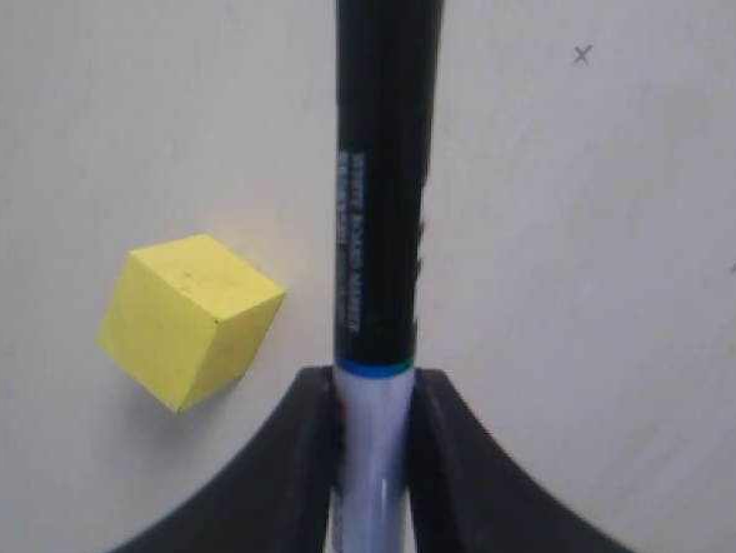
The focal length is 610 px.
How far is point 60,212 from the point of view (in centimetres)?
39.8

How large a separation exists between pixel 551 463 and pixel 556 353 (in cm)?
5.5

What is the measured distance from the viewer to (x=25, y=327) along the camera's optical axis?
0.43 meters

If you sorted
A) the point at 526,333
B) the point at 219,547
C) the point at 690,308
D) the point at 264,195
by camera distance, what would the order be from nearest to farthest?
the point at 219,547 < the point at 690,308 < the point at 526,333 < the point at 264,195

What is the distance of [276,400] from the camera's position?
36.0 centimetres

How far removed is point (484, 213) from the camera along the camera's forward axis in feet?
0.94

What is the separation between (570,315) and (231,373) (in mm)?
183

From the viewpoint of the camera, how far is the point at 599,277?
10.75 inches

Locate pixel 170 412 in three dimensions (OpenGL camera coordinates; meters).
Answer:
(-0.124, -0.085, -0.395)

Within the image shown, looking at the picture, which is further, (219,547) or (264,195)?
(264,195)

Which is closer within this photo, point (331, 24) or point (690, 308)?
point (690, 308)

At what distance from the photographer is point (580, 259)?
27.4cm

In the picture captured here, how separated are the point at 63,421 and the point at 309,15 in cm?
32.4

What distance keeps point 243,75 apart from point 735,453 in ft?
0.96

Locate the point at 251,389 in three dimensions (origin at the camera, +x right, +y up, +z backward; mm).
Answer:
(-68, -66, -365)

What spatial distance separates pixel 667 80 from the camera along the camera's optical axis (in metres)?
0.24

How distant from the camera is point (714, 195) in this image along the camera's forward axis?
24.8 cm
